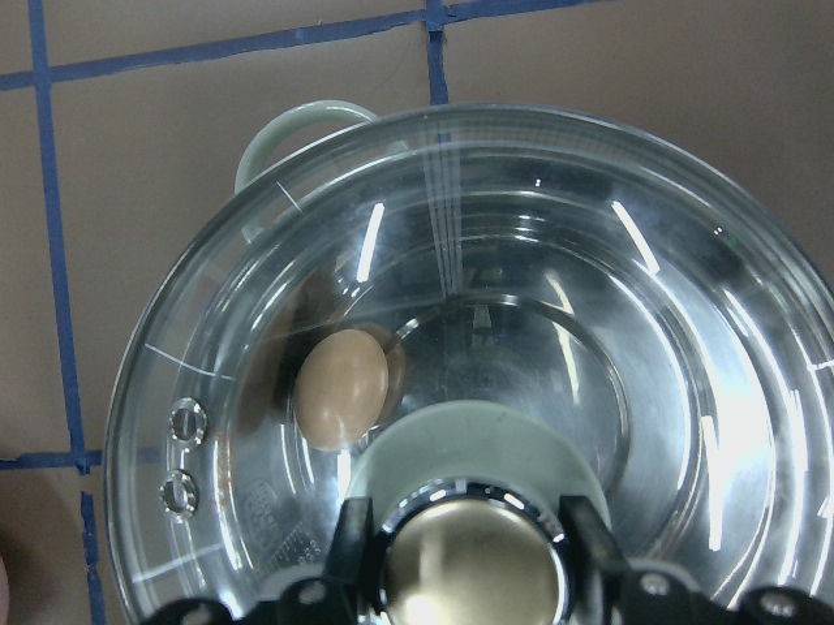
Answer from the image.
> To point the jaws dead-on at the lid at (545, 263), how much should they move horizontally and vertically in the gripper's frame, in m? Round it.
right by 0.04 meters, up by 0.07 meters
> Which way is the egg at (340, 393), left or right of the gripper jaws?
left
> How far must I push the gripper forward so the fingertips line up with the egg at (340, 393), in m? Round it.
0.12 meters
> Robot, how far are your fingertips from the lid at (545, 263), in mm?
127 millimeters
